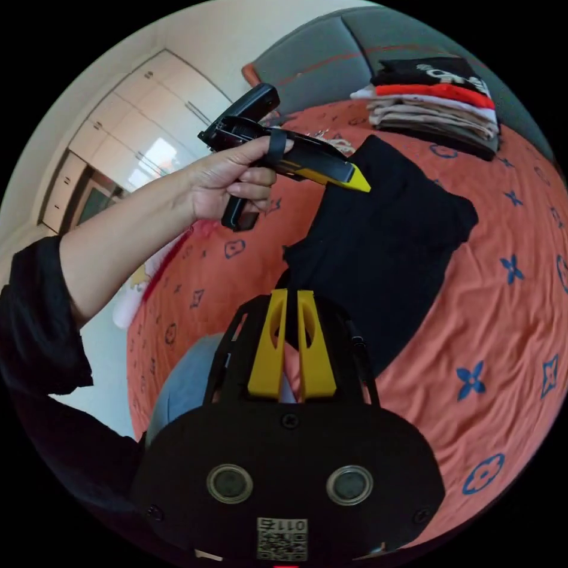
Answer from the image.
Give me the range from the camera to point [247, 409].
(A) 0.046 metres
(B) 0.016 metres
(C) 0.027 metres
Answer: A
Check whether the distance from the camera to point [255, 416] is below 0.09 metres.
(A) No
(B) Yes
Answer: B
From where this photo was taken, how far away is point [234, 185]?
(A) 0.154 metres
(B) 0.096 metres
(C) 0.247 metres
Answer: A
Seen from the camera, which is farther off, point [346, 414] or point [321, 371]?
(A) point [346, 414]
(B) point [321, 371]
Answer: B
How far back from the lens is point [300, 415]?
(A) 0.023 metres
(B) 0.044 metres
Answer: B
